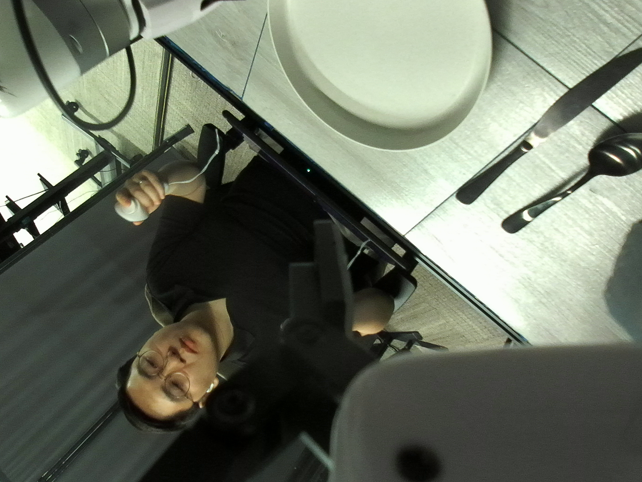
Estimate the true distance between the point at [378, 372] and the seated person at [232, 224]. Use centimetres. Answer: The distance is about 86.9 centimetres.
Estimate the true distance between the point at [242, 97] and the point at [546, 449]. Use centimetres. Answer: The distance is about 67.0 centimetres.
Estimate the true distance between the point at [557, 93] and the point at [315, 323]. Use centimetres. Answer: The distance is about 41.6 centimetres.
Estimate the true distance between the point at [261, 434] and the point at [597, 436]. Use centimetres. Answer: The distance is about 5.8 centimetres.
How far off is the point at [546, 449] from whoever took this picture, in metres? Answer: Roughly 0.070 metres from the viewpoint.
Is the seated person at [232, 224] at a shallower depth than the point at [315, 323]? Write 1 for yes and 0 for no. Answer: 0
